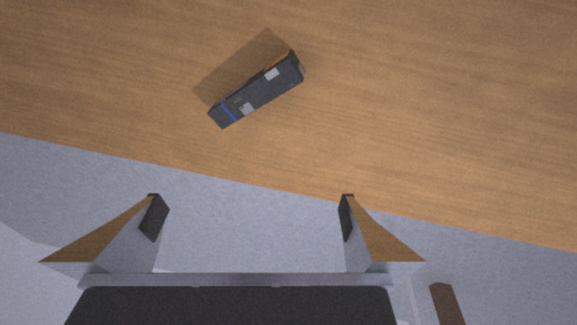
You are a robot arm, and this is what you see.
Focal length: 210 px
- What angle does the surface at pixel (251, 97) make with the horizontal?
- 0°
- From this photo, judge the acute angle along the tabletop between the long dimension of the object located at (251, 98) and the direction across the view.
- 34°
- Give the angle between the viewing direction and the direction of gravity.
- 44°
